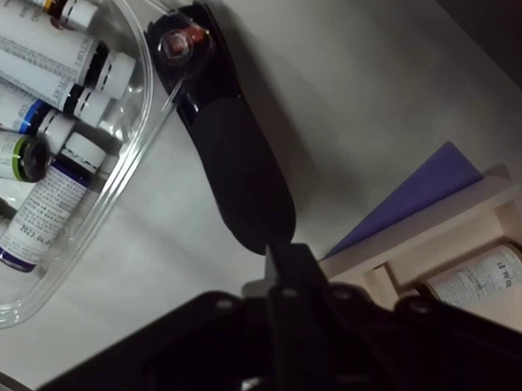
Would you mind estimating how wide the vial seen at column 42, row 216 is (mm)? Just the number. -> 23
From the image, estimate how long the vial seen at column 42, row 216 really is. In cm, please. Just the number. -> 7.9
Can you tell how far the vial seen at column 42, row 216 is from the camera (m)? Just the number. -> 0.249
